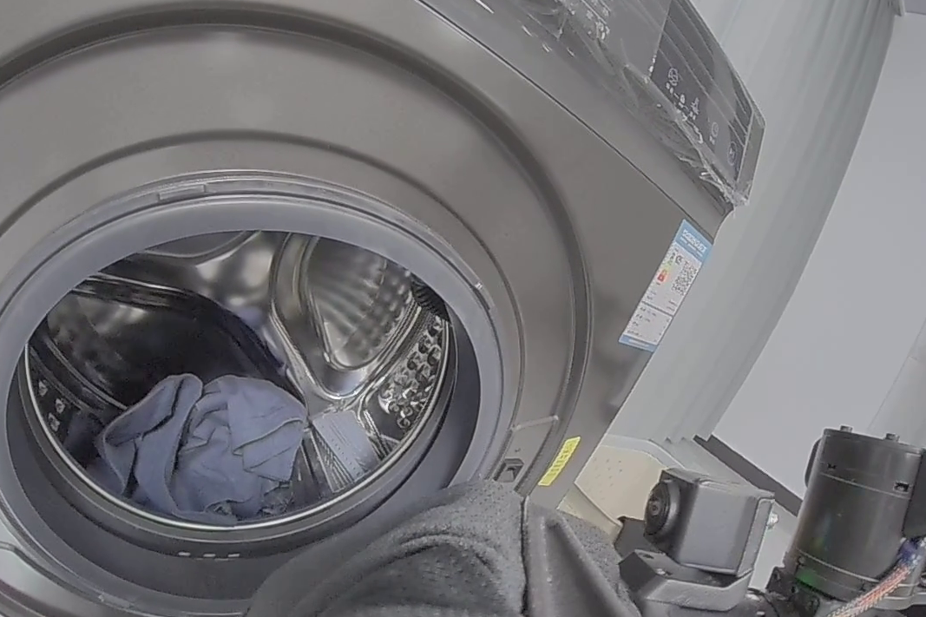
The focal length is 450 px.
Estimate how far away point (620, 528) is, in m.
0.58
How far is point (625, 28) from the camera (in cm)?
23.0
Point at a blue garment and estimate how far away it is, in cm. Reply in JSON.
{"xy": [194, 451], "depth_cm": 36.7}
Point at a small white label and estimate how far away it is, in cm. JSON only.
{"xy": [674, 275], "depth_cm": 36.7}
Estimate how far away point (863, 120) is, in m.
2.12
